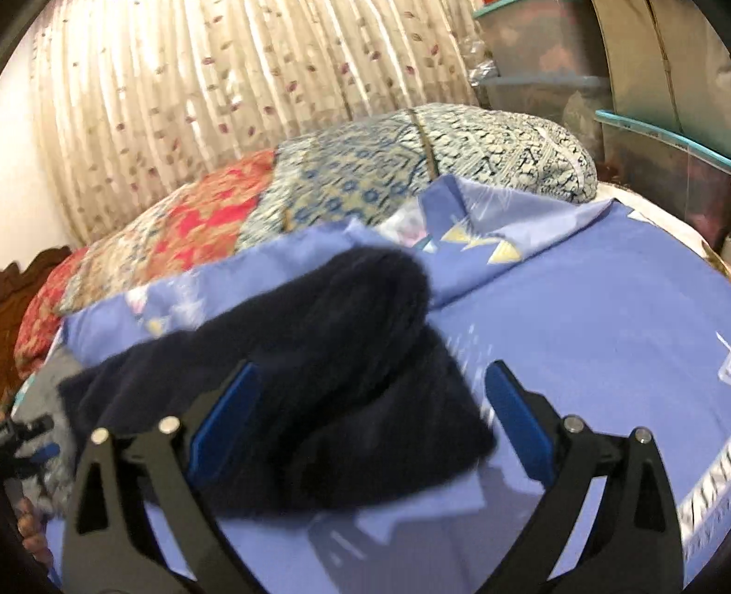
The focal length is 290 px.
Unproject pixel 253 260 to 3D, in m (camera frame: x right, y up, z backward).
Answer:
(-0.157, 0.050, -0.377)

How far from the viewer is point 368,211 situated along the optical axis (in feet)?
1.199

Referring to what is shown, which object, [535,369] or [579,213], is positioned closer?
[535,369]

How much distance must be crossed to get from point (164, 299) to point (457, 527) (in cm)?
50.1

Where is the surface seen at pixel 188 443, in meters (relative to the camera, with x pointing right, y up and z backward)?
(-0.047, -0.039, -0.058)

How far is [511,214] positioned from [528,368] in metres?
0.233

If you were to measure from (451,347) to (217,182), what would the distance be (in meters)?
0.577

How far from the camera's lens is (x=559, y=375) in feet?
0.646

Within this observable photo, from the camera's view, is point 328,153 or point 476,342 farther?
point 328,153

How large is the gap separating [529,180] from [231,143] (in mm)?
1044

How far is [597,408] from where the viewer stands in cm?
15.8

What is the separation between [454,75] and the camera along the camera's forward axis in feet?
2.767

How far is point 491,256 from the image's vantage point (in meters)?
0.328

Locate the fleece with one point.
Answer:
(321, 376)

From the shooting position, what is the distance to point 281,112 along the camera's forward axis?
87.7 cm

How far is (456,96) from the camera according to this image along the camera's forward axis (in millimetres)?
907

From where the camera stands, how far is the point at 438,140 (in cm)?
38.8

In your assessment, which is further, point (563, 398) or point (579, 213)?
point (579, 213)
